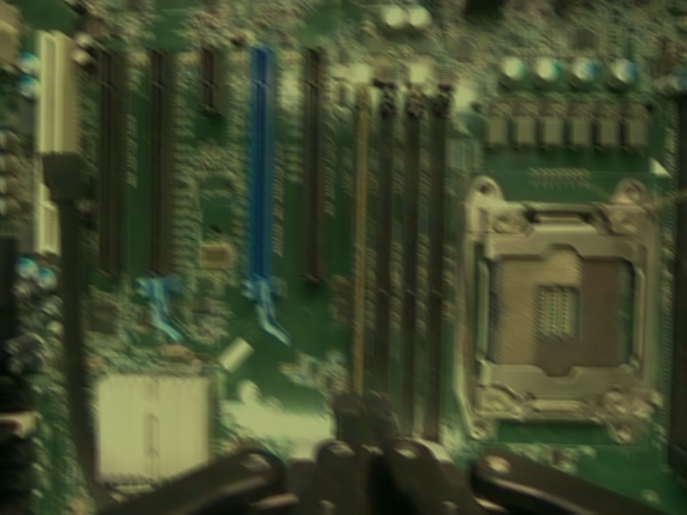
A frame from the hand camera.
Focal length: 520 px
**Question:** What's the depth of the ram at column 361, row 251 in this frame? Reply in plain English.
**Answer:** The ram at column 361, row 251 is at a depth of 0.205 m.

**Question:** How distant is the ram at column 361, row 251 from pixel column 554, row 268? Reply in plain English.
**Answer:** Pixel column 554, row 268 and the ram at column 361, row 251 sit about 0.075 m from each other.

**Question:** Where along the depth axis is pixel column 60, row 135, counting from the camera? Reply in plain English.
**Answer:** The photo places pixel column 60, row 135 at a depth of 0.193 m.

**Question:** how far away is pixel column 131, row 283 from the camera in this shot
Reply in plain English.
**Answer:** The camera is separated from pixel column 131, row 283 by 0.210 m.

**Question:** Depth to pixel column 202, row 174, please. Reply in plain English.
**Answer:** The camera sees pixel column 202, row 174 at a depth of 0.207 m.

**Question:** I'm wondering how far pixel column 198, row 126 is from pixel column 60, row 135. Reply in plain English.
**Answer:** The estimated distance from pixel column 198, row 126 to pixel column 60, row 135 is 0.052 m.

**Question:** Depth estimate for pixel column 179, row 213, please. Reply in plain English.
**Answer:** The distance between the lens and pixel column 179, row 213 is 0.208 m.

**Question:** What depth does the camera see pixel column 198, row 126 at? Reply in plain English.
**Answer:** From where the picture was taken, pixel column 198, row 126 is about 0.206 m away.

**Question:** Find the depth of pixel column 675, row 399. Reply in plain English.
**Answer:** The range from the camera to pixel column 675, row 399 is 0.202 m.

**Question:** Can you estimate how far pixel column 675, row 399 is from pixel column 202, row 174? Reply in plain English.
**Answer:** The 3D distance between pixel column 202, row 174 and pixel column 675, row 399 comes to 0.203 m.

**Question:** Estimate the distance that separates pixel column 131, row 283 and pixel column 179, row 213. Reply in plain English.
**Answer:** A string stretched from pixel column 131, row 283 to pixel column 179, row 213 would measure 0.035 m.

